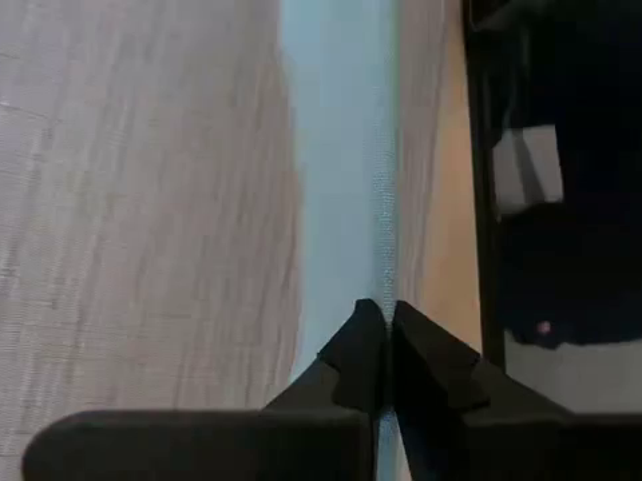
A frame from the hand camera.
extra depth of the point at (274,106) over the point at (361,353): 196 mm
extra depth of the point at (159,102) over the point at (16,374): 44 mm
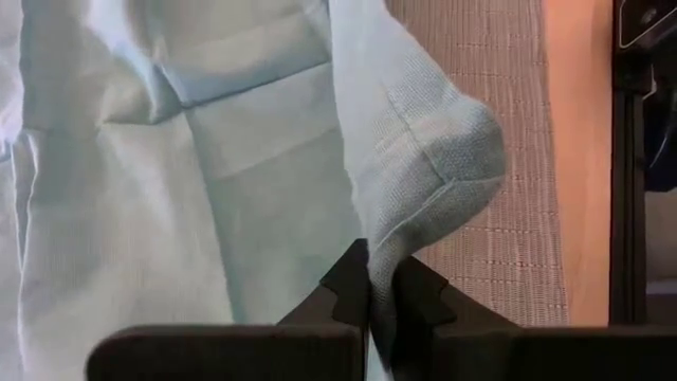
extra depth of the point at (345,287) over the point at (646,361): 36 mm
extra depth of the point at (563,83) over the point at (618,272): 38 mm
